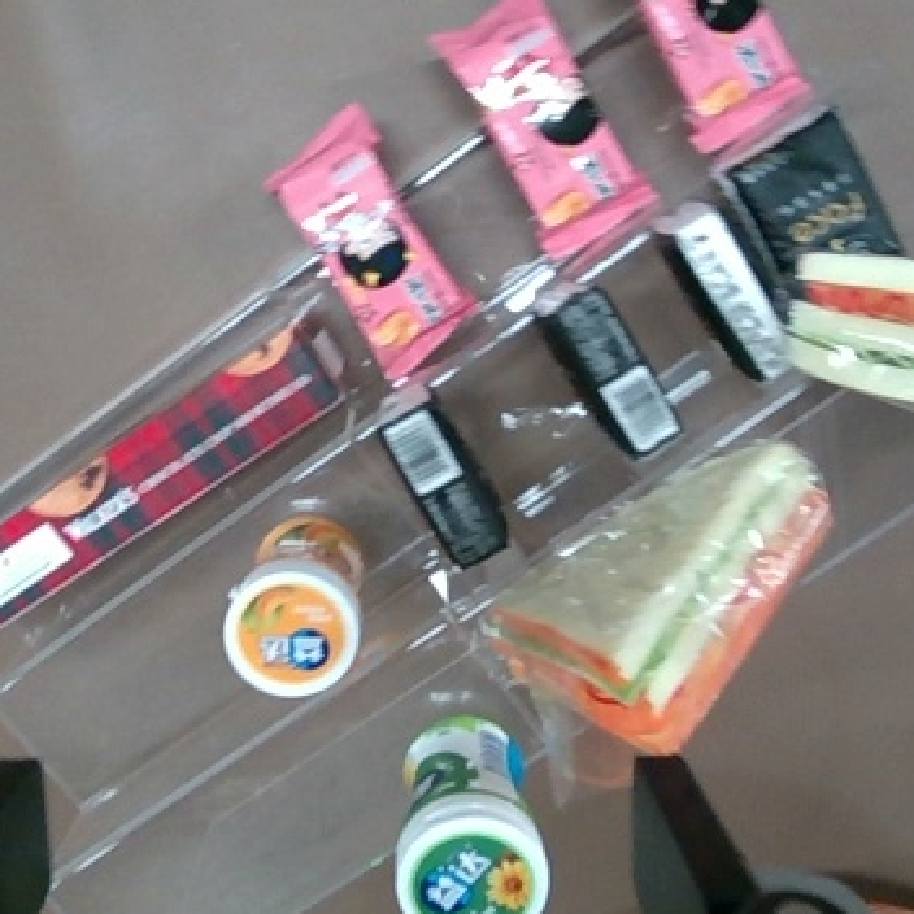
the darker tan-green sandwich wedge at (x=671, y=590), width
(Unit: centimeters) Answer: Approximately 7.5 centimeters.
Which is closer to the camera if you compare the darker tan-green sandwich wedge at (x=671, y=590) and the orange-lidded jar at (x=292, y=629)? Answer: The darker tan-green sandwich wedge is closest.
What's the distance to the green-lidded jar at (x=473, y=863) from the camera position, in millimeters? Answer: Roughly 360 millimeters.
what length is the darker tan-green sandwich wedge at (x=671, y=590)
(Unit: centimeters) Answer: It's about 13.2 centimeters long.
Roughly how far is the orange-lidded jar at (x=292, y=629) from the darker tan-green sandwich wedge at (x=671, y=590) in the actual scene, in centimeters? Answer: I get 15.5 centimeters.
